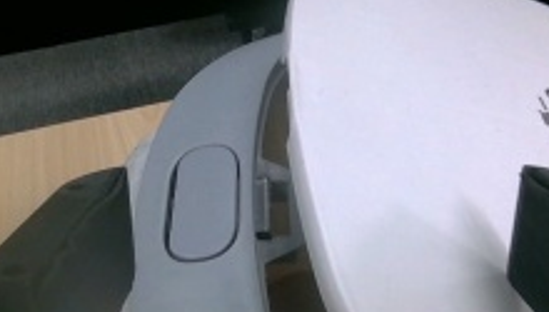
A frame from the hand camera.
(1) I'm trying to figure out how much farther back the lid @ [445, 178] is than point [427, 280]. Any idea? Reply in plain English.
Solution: The difference in camera distance, the lid @ [445, 178] minus point [427, 280], is 3.3 cm.
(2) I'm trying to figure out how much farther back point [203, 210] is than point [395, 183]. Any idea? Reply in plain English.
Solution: The difference in camera distance, point [203, 210] minus point [395, 183], is 2.7 cm.
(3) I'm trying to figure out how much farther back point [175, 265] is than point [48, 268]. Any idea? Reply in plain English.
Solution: The difference in camera distance, point [175, 265] minus point [48, 268], is 7.5 cm.
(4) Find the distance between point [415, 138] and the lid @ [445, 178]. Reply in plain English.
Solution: The Euclidean distance from point [415, 138] to the lid @ [445, 178] measures 1.6 cm.
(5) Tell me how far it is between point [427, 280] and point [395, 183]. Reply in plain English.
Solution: Measured in 3D, the distance from point [427, 280] to point [395, 183] is 3.0 cm.
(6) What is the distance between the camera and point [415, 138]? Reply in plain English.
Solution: From where the picture was taken, point [415, 138] is about 14.7 cm away.
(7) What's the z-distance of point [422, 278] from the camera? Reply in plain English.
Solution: The camera is separated from point [422, 278] by 10.3 cm.
